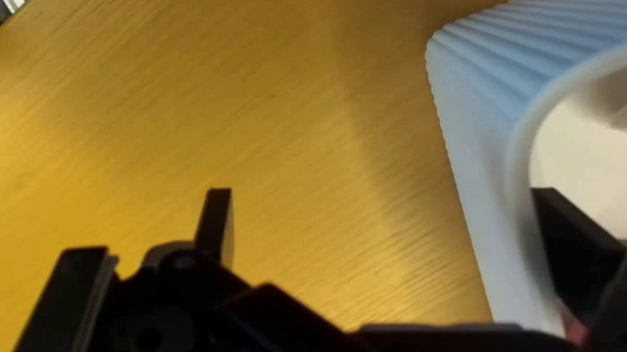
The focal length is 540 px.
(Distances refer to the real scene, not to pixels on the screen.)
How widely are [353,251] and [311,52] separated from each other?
0.12m

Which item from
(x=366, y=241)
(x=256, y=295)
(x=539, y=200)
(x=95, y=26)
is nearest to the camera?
(x=256, y=295)

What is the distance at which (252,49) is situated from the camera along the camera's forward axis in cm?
28.4

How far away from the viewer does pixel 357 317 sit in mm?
342

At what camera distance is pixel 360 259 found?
0.33 m

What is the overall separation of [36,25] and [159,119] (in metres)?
0.08

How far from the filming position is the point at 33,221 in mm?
324

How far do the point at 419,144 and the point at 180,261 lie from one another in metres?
0.21

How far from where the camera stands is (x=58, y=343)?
0.280ft

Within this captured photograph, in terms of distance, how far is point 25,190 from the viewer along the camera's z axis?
12.47 inches

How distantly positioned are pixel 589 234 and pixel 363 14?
0.18 metres

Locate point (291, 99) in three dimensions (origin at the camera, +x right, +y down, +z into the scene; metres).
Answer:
(-0.012, -0.042, 0.294)

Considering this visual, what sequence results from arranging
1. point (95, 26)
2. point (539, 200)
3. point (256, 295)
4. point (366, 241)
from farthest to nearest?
1. point (366, 241)
2. point (95, 26)
3. point (539, 200)
4. point (256, 295)

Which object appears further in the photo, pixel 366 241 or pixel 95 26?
pixel 366 241

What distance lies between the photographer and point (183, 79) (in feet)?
0.95

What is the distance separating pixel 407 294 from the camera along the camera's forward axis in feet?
1.10

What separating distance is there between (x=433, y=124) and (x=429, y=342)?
0.22 m

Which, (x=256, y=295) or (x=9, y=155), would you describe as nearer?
(x=256, y=295)

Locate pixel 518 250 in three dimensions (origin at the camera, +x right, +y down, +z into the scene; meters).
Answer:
(0.055, 0.020, 0.149)

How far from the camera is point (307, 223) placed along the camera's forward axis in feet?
1.05

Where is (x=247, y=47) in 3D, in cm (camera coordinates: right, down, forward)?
(-3.6, -6.9, 28.4)

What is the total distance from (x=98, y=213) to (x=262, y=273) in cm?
10.6

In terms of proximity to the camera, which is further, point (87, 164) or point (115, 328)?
point (87, 164)
